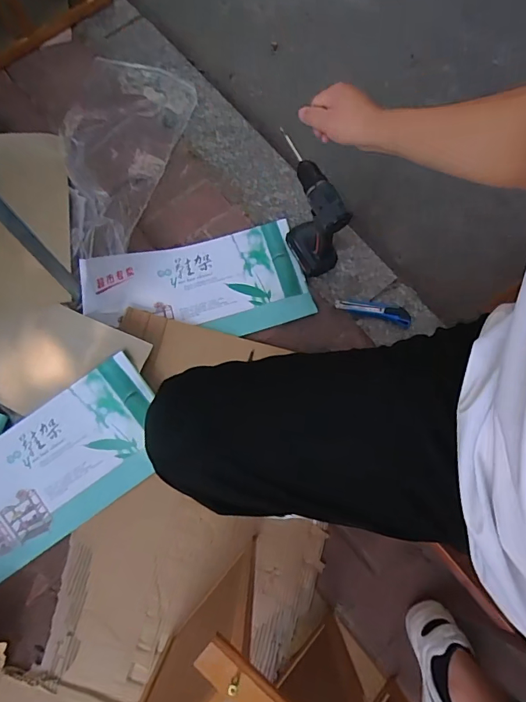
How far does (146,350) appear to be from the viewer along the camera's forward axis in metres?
0.91

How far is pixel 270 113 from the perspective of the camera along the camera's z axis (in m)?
1.27

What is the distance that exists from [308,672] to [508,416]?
666 mm

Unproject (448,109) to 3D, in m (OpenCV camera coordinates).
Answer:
(0.212, -0.276, 0.501)

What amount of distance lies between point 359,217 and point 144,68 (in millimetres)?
660

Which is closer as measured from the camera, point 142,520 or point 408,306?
point 142,520

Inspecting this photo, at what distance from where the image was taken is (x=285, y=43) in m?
1.19

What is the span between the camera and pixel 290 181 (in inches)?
41.25

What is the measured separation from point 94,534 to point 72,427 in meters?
0.22

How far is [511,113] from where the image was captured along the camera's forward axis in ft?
1.42

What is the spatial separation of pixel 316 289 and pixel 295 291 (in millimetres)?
48

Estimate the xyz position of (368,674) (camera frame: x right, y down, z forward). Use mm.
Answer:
(201, 616, 836)

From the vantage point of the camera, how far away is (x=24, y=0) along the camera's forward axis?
104.3 cm

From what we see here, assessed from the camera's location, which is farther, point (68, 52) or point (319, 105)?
point (68, 52)

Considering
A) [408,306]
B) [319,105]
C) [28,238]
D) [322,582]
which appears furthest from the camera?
[408,306]

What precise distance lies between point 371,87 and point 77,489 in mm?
1283

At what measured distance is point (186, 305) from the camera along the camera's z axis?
3.228ft

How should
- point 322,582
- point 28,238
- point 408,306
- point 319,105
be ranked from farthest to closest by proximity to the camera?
point 408,306 > point 322,582 > point 28,238 > point 319,105

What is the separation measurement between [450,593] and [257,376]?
66.1cm

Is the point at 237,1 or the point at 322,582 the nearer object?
the point at 322,582

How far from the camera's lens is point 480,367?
41.0cm

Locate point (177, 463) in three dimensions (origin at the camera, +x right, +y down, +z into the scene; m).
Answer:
(-0.085, 0.113, 0.440)

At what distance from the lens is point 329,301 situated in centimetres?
98.9
